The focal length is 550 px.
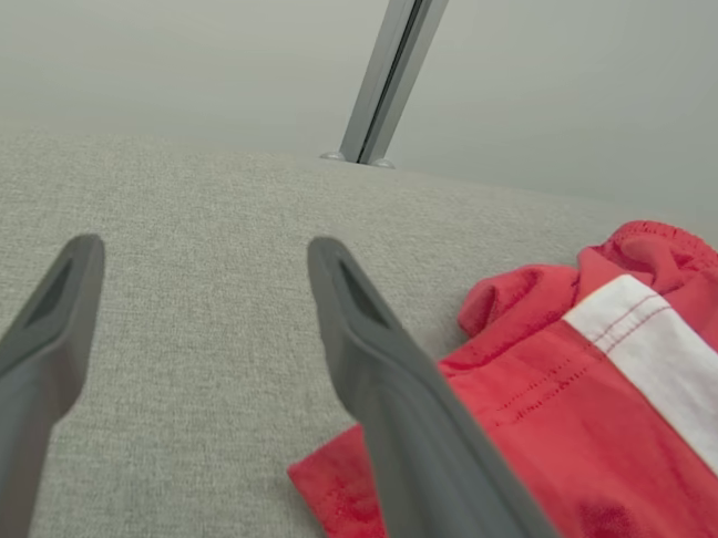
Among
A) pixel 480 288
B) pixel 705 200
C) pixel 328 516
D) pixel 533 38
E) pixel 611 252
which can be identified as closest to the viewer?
pixel 328 516

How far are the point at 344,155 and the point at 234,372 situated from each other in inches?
22.92

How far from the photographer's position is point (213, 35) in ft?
2.024

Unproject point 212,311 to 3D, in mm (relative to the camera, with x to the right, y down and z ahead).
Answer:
(-63, 19, 236)

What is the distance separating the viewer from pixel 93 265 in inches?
3.44

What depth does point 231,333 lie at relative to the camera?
23.0cm

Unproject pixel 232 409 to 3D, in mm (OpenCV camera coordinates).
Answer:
(-46, 51, 201)

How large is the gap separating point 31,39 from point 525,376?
649 mm

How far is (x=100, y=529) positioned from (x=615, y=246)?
0.924 ft

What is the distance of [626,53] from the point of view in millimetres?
758

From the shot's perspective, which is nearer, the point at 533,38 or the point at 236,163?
the point at 236,163

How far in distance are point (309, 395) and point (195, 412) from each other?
46 mm

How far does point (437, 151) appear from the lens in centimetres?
79.7

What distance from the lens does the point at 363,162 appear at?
785 mm

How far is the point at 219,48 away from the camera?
627 mm

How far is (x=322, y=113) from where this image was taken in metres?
0.715

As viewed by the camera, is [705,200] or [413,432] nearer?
[413,432]

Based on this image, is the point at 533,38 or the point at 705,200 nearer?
the point at 533,38

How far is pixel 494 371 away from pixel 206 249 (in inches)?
5.72

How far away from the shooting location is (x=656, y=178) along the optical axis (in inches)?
35.15

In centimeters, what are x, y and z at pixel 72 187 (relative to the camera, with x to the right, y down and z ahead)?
(-16.3, -4.6, 28.6)

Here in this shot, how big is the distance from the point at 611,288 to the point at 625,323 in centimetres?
1.4

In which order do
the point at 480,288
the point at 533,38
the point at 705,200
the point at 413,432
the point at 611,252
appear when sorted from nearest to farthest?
the point at 413,432 < the point at 480,288 < the point at 611,252 < the point at 533,38 < the point at 705,200
